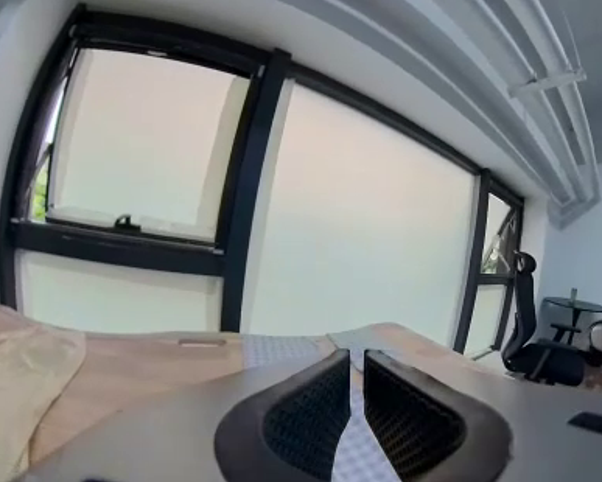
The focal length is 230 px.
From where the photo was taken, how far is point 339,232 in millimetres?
1161

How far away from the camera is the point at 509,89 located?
829 mm

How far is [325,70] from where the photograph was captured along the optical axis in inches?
37.24

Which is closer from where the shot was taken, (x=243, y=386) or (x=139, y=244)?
(x=243, y=386)

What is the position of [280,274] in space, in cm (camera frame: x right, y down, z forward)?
(-9.3, 15.0, 106.9)

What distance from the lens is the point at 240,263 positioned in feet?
2.926

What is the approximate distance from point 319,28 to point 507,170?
1.733 meters

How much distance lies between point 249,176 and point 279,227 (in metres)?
0.272

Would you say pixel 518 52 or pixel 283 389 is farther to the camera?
pixel 518 52

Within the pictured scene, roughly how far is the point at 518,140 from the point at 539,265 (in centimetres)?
139.5

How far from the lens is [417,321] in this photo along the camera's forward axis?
4.667 feet

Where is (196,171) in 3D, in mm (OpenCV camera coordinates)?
(-440, -282, 956)

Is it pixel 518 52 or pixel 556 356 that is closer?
pixel 518 52

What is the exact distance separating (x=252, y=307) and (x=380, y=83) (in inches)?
46.70

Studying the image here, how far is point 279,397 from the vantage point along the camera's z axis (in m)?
0.071

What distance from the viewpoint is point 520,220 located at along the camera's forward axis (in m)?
1.839

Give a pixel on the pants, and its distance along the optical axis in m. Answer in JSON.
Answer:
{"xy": [296, 342], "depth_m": 0.646}

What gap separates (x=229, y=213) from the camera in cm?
87.4
